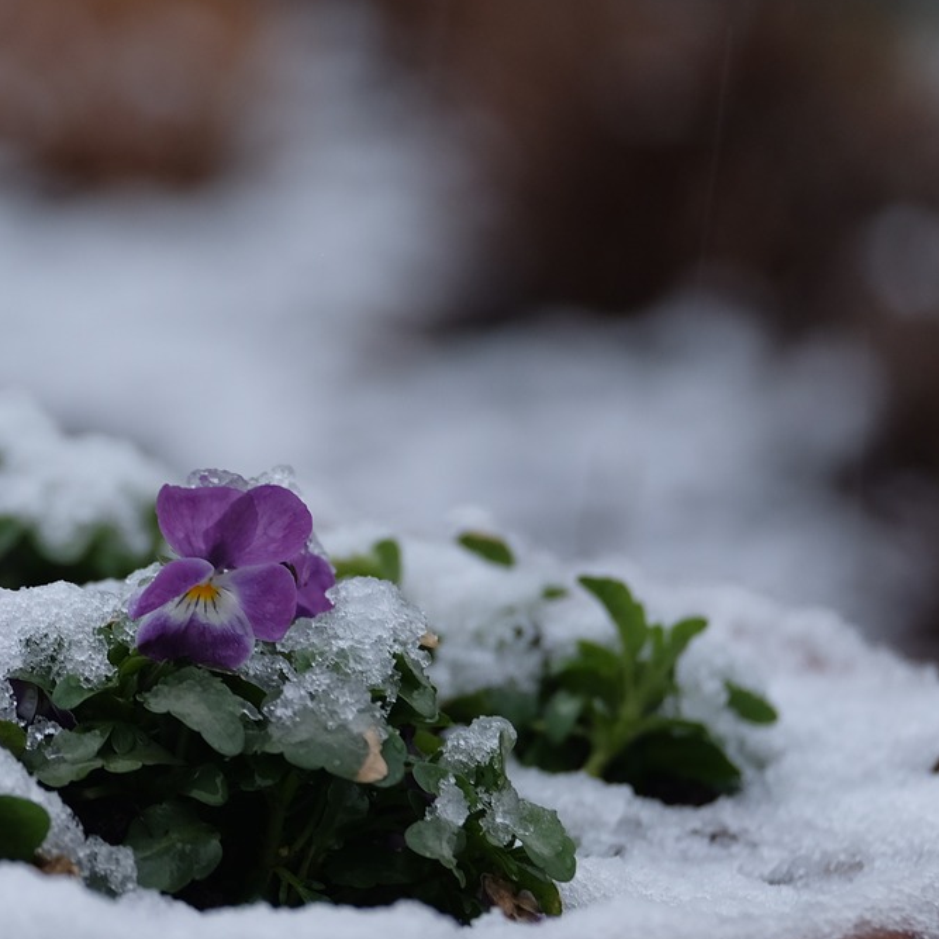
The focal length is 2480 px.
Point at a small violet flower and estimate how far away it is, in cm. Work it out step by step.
Location: (230, 575)
Endpoints: (149, 655), (301, 501)
Size in pixels = √((301 − 149)² + (655 − 501)²) = 216 px
Actual size ≈ 3.8 cm
Distance from the camera = focal length × actual size ÷ size in pixels = 2480 × 3.8 ÷ 216 = 43.6 cm
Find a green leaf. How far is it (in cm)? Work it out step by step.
Location: (675, 765)
Endpoints: (610, 762), (741, 772)
Size in pixels = √((741 − 610)² + (772 − 762)²) = 131 px
Actual size ≈ 2.8 cm
Distance from the camera = focal length × actual size ÷ size in pixels = 2480 × 2.8 ÷ 131 = 53.0 cm
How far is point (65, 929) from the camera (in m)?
0.368
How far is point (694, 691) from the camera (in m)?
0.541
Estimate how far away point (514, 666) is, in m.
0.552
